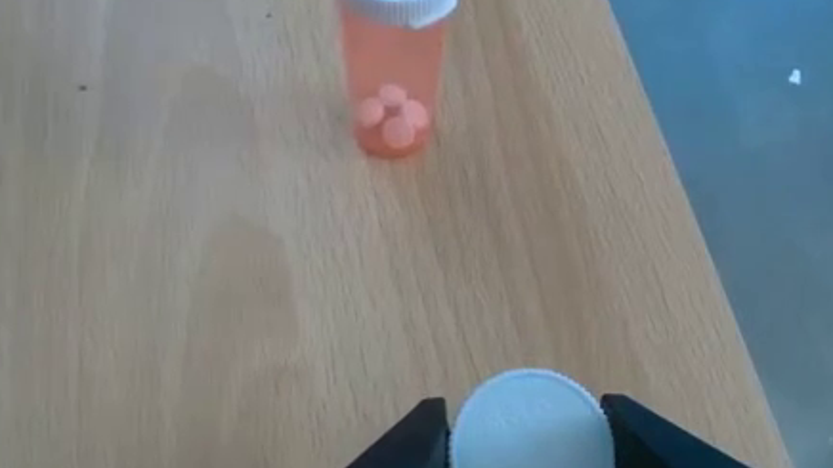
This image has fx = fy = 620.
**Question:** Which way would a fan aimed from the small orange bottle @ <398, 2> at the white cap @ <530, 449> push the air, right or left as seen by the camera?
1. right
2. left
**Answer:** 1.

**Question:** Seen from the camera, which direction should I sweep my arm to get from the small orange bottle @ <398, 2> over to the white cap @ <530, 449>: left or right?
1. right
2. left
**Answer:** 1.

